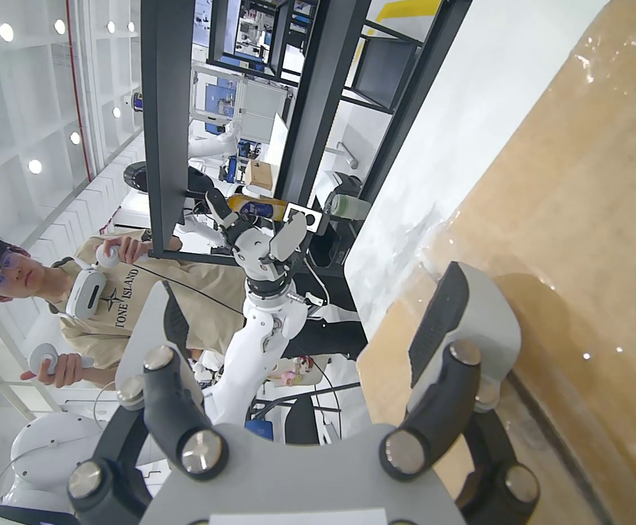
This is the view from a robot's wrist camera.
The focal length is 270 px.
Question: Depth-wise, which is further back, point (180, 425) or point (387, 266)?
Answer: point (387, 266)

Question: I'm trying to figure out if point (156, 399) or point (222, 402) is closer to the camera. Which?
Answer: point (156, 399)

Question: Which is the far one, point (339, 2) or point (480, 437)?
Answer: point (339, 2)

